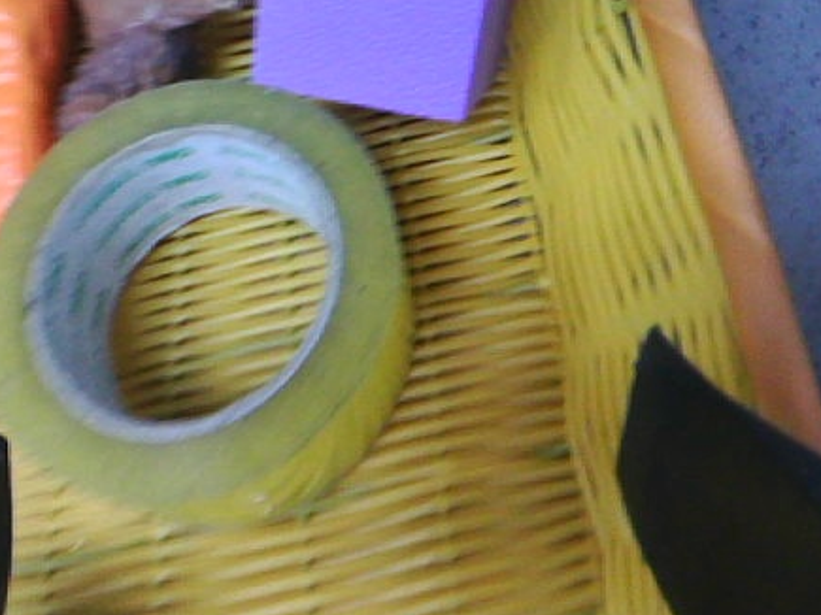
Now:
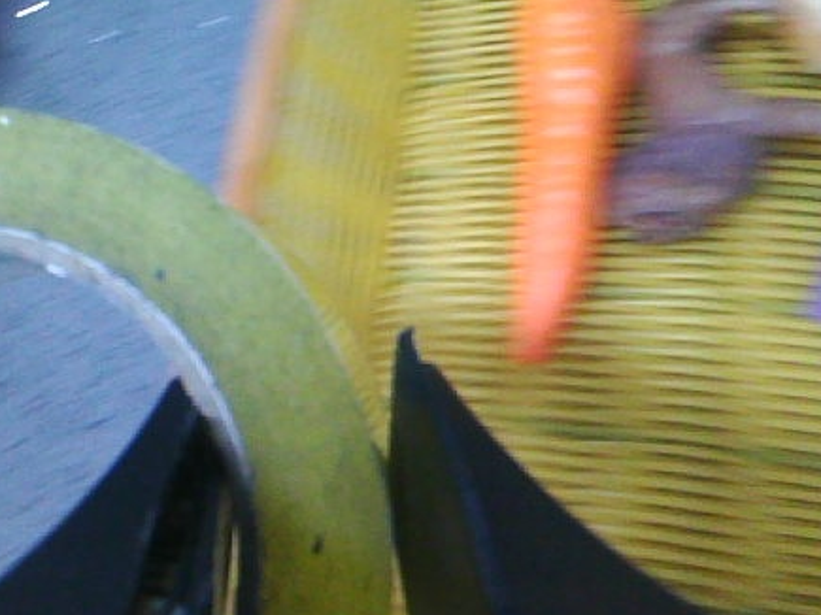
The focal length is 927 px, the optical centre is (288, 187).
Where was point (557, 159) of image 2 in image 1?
out of view
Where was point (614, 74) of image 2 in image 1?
[46, 6]
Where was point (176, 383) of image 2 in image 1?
on the gripper
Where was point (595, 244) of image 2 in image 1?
hidden
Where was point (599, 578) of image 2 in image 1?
on the gripper
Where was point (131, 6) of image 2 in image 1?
out of view
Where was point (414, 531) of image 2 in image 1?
on the gripper
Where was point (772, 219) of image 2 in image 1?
hidden
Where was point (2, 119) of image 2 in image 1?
out of view
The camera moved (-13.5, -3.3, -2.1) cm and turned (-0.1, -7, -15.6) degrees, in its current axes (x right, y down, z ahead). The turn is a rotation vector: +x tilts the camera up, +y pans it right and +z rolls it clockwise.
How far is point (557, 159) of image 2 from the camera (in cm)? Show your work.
Match in image 1: out of view, so can't triangulate
Estimated depth ≈ 31.5 cm
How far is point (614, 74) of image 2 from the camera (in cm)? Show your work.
Match in image 1: (46, 6)
Lens distortion: small
With the camera's turn undone = (46, 6) rotated by (0.1, 7, 15.6) degrees = (218, -34)
Parallax in x = 218 - 614 = -396 px
Pixels from centre = 218 - 288 = -70 px
Depth = (focal length × move right - pixels from centre × move ahead) / parallax = (927 × (-13.5) - (-70) × (-2.1)) / (-396) = (-12514.5 - 147) / (-396) = -12661.5 / (-396) = 32.0 cm
